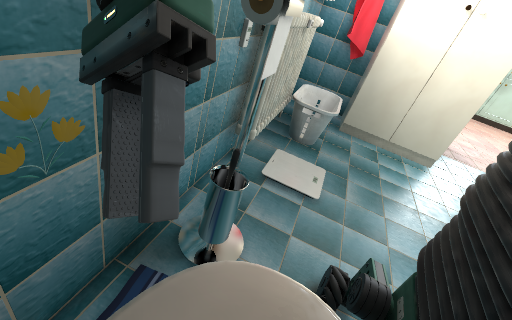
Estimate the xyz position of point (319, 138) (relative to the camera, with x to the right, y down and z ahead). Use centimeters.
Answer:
(45.2, -15.3, 183.6)

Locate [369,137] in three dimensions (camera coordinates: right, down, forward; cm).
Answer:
(88.7, -17.6, 201.6)

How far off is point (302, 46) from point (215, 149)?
0.737 meters

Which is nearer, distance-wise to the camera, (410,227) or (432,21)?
(410,227)

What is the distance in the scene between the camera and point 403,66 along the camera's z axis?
5.650 ft

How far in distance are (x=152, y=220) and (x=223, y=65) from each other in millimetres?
782

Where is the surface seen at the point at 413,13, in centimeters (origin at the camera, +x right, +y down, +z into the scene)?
(96.8, -90.0, 158.6)

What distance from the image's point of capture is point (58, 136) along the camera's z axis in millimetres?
408

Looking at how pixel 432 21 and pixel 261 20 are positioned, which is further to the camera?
pixel 432 21

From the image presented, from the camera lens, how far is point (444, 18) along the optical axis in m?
1.546

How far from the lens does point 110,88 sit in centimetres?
19.8

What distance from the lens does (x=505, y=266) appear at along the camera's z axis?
0.314m

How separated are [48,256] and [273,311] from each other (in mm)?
458

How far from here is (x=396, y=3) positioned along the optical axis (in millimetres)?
1907

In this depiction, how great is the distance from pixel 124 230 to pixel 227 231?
285 mm

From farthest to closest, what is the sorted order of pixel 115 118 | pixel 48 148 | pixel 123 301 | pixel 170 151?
pixel 123 301, pixel 48 148, pixel 115 118, pixel 170 151

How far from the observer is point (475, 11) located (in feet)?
4.877

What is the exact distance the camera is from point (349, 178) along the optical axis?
4.875 feet

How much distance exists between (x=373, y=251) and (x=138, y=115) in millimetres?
1097

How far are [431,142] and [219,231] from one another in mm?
1814

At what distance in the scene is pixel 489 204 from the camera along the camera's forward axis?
393 millimetres

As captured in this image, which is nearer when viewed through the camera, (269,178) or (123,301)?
(123,301)

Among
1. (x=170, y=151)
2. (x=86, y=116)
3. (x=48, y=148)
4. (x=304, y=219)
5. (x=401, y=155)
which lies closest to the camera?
(x=170, y=151)
